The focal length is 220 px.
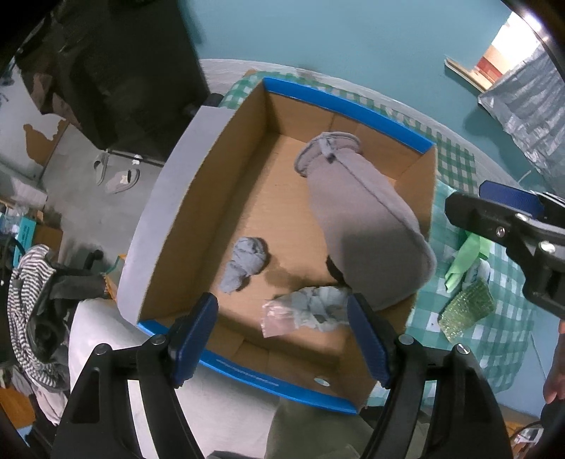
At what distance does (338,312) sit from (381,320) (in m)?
0.15

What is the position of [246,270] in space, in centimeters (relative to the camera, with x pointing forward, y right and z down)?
(25.2, -4.1, 3.9)

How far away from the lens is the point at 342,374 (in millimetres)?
220

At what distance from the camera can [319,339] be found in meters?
0.26

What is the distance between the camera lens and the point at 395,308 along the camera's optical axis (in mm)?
183

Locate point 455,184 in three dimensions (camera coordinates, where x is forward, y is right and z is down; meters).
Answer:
(0.675, 0.737, -0.225)

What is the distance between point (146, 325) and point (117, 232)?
120.1 cm

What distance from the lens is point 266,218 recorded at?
0.956 feet

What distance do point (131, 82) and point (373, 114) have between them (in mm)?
811

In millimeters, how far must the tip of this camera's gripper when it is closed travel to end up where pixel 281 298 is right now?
126

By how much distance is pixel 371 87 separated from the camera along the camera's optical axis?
2.234 feet

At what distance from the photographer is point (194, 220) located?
0.22 meters

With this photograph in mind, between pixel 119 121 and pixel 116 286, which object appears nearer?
pixel 119 121

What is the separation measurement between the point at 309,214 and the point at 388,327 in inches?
8.77

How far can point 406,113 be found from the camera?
0.70 m

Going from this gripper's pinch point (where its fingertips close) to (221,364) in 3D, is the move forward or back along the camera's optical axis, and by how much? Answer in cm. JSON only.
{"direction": "forward", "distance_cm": 3.1}

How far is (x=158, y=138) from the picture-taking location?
0.80m

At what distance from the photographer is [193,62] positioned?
0.71 meters

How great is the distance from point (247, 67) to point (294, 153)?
81.5cm

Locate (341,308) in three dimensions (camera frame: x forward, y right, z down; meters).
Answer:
(0.226, 0.067, 0.078)

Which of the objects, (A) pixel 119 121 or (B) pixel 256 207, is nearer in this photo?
(B) pixel 256 207

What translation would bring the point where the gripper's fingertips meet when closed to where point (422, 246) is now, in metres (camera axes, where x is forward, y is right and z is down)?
(0.022, 0.118, -0.028)

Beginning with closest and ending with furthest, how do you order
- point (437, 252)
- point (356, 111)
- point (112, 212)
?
point (356, 111)
point (437, 252)
point (112, 212)

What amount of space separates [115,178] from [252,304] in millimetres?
1366

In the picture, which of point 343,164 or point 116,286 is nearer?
point 343,164

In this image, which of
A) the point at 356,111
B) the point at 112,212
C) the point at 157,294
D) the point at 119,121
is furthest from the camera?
the point at 112,212

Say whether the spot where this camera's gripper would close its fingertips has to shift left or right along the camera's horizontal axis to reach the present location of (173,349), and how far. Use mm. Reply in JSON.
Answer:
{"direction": "left", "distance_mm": 42}
